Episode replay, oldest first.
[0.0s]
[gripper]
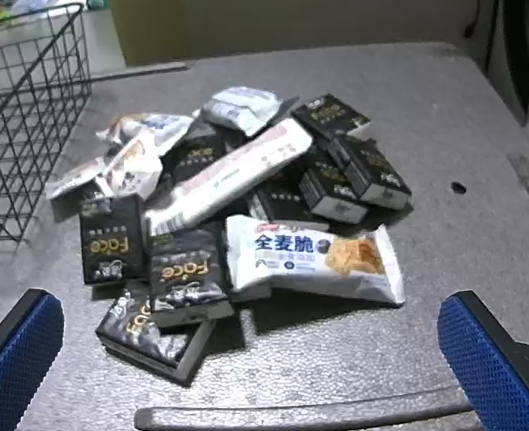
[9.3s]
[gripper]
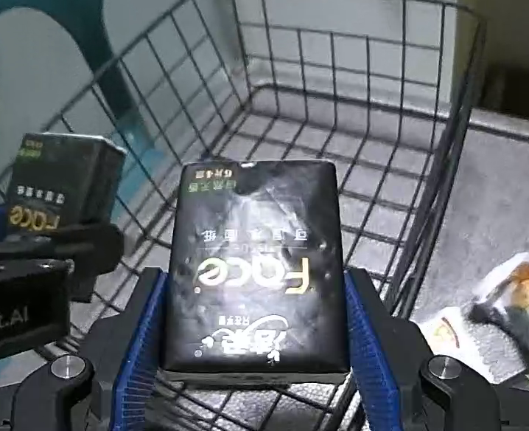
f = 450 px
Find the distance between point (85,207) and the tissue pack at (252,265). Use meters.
0.073 m
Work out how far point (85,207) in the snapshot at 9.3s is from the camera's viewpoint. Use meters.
0.156 m
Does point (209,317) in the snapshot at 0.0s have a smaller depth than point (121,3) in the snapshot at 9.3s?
yep
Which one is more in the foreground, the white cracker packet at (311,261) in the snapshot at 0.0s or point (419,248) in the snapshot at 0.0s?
the white cracker packet at (311,261) in the snapshot at 0.0s
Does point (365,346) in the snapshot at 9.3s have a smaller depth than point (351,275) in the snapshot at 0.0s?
yep
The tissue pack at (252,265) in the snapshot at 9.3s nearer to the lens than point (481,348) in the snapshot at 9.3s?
yep
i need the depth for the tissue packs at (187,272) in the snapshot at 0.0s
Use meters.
0.288 m
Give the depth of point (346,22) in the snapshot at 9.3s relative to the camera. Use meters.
0.928 m
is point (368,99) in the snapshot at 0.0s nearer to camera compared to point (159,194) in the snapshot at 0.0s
nope
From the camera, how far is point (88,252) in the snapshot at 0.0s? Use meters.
0.316 m
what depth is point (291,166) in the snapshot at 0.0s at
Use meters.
0.349 m
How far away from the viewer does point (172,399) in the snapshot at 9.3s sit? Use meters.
0.251 m
